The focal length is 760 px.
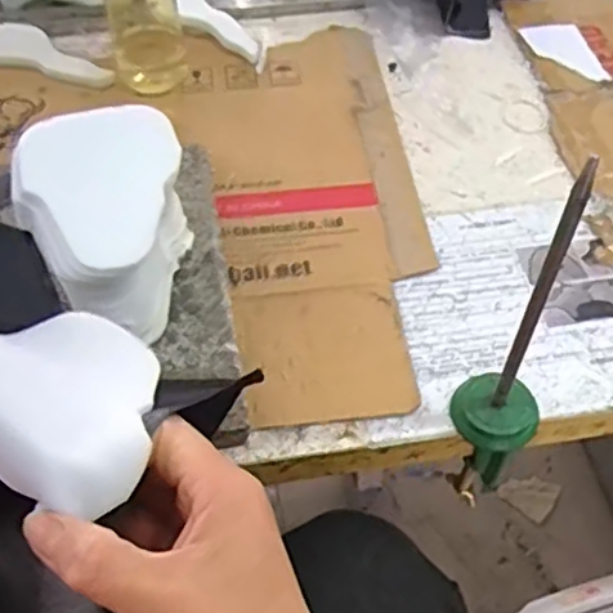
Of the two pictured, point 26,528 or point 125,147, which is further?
point 125,147

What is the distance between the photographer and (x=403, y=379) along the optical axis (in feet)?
1.869

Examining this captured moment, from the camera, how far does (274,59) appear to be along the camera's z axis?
826mm

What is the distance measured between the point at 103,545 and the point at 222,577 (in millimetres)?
44

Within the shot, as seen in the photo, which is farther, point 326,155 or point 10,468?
point 326,155

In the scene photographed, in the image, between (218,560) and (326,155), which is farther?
(326,155)

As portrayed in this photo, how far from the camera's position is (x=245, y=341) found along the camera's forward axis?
0.592 meters

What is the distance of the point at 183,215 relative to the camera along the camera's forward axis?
0.627 meters

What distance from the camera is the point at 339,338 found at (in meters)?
0.600

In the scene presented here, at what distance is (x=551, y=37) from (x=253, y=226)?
40.7cm

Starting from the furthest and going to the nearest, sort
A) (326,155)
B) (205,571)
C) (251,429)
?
(326,155), (251,429), (205,571)

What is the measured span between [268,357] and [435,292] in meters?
0.151

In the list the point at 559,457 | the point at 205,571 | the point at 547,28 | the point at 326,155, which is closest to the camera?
the point at 205,571

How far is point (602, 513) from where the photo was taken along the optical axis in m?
1.285

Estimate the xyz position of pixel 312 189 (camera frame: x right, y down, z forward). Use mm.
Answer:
(5, -103, 700)

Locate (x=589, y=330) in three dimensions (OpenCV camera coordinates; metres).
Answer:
(0.223, 0.020, 0.607)

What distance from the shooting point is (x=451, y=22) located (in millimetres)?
844

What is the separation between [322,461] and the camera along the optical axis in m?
0.548

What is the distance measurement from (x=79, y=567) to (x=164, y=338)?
318 millimetres

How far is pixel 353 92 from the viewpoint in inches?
31.17

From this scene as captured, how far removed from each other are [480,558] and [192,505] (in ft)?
3.519

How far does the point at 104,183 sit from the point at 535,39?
1.680ft

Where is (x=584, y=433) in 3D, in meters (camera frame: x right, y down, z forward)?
(0.212, 0.098, 0.580)
